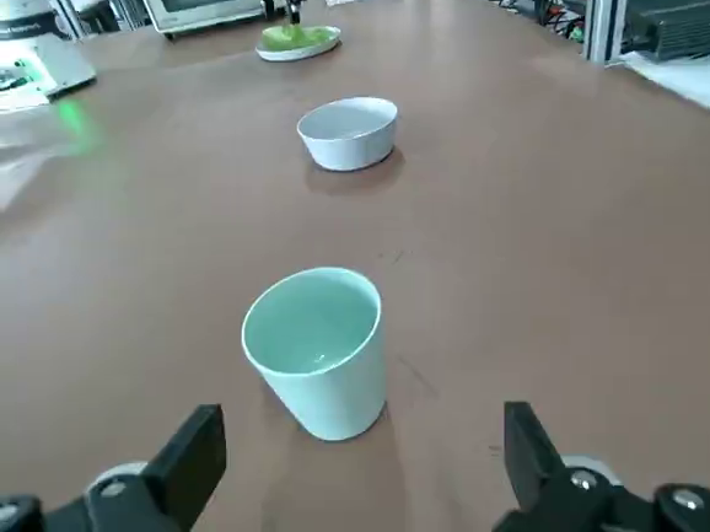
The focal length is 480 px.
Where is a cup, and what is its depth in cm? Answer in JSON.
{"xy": [312, 329], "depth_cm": 30.8}
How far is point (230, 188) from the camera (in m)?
0.561
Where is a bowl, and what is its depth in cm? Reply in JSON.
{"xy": [337, 123], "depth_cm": 59.8}
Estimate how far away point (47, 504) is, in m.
0.279
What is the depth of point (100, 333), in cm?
39.1
